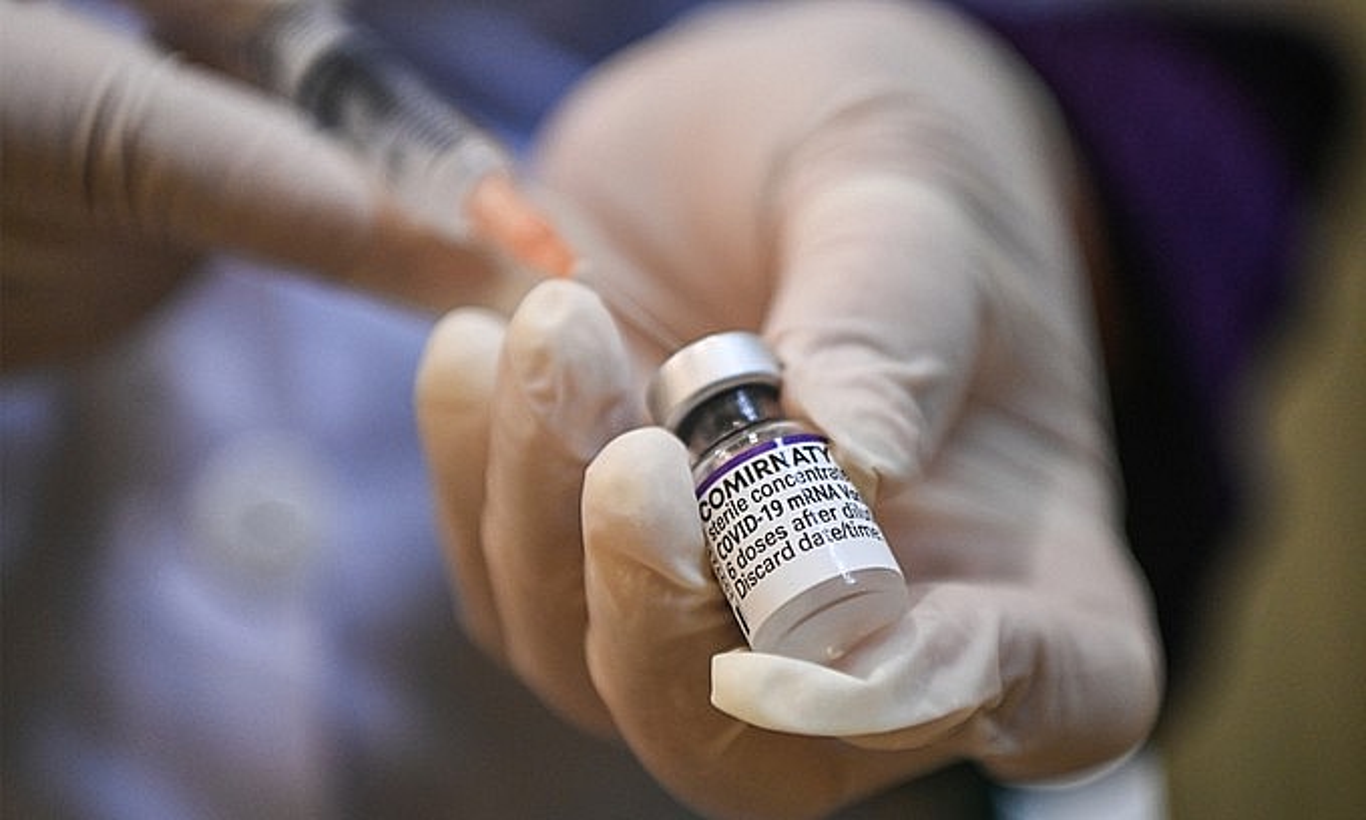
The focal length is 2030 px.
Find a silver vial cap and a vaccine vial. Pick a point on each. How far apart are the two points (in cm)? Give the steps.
Silver vial cap: pixel (708, 374), depth ≈ 21.1 cm
Vaccine vial: pixel (776, 505), depth ≈ 19.5 cm
Gap in the image plane ≈ 1.4 cm
Depth gap = 21.1 - 19.5 = 1.6 cm
Total distance = √(gap in the image plane² + depth gap²) = √(1.4² + 1.6²) = 2.1 cm
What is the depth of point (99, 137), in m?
0.238
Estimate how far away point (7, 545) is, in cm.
26.6
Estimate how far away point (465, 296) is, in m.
0.256
